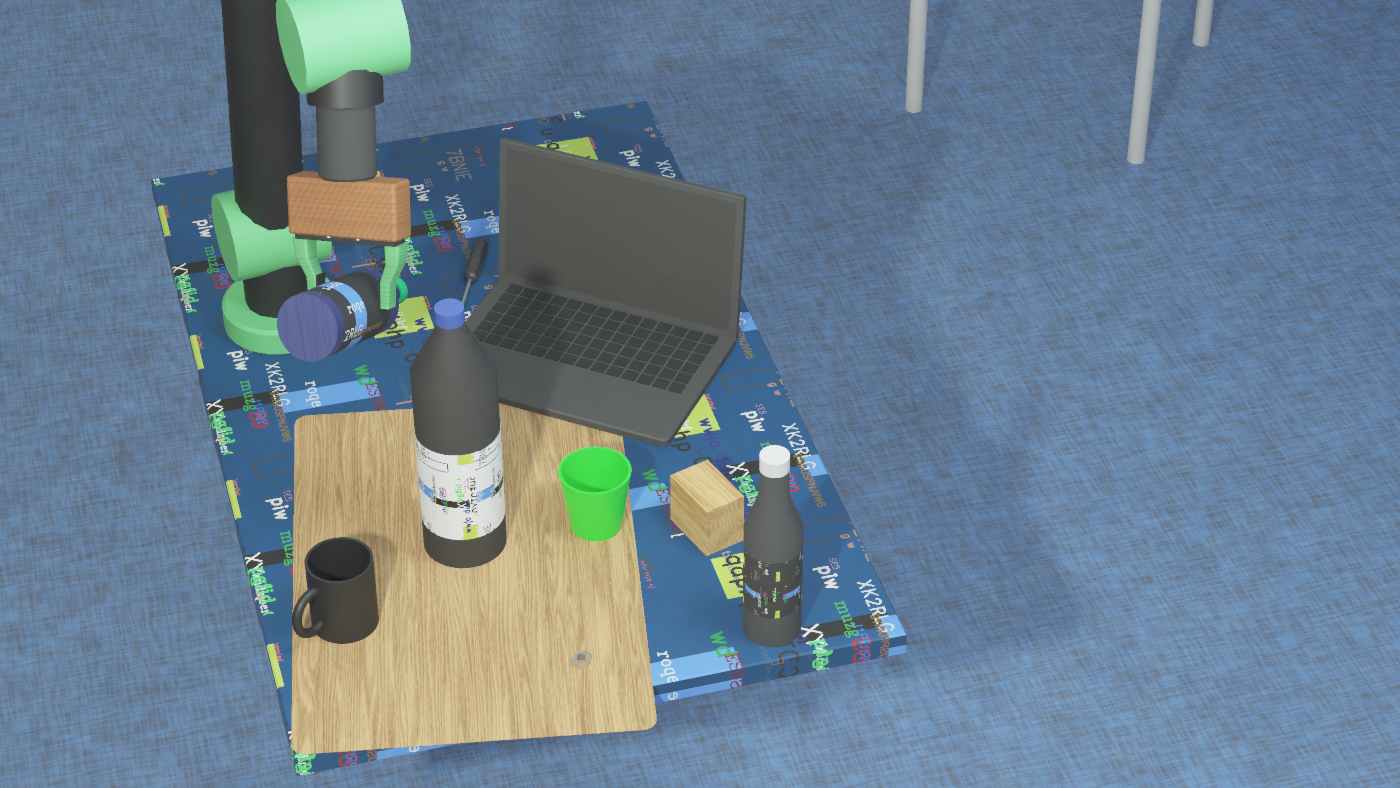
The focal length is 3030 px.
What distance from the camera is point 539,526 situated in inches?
127.45

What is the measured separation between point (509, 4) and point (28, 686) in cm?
176.2

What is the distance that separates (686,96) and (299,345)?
2058mm

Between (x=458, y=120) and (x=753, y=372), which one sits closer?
(x=753, y=372)

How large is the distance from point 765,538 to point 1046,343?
5.213ft

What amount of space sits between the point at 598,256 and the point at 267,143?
0.42 metres

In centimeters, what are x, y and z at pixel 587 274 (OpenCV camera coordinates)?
(-13.0, -13.8, 350.7)

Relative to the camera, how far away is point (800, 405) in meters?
4.40

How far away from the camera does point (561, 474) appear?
318.7 cm

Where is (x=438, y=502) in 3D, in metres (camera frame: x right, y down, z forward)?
(-0.270, 0.112, 3.135)

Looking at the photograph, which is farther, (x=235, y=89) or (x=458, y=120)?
(x=458, y=120)

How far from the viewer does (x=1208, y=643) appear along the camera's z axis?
4.01 meters

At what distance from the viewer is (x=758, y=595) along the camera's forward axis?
3053 mm

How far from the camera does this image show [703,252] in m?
3.43

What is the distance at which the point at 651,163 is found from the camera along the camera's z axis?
3765 mm

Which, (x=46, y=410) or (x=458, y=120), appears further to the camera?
(x=458, y=120)

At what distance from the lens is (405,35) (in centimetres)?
303.5
